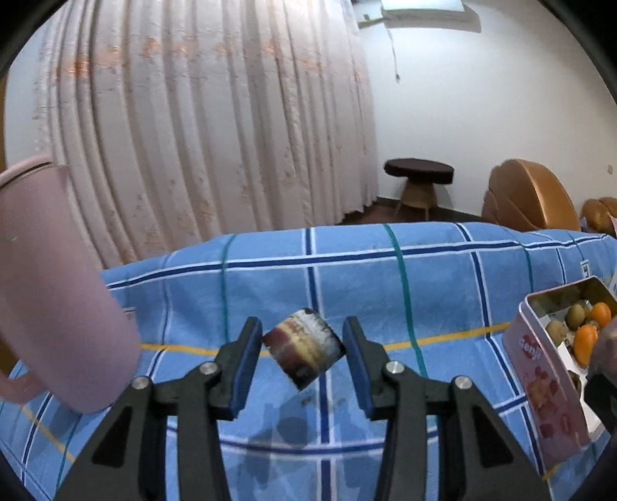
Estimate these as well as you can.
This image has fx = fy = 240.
From the lens, the spot at (286, 407) is about 14 centimeters away.
The spot at (410, 207) is farther from the camera than the spot at (117, 186) by 122 centimeters.
For the spot at (256, 441) versus the spot at (313, 143), closer to the camera is the spot at (256, 441).
In this photo, of the spot at (470, 301) and the spot at (366, 172), the one closer to the camera is the spot at (470, 301).
